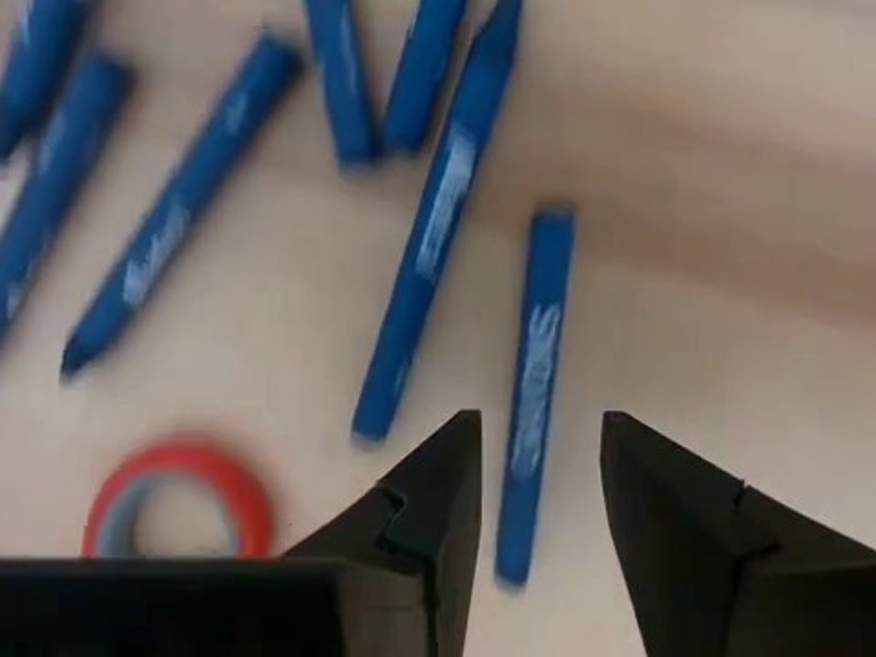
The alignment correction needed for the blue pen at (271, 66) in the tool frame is 2.0in left and 2.5in up.
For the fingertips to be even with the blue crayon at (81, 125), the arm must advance 0.9in.
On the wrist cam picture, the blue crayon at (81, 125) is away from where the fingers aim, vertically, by 2.1in up.
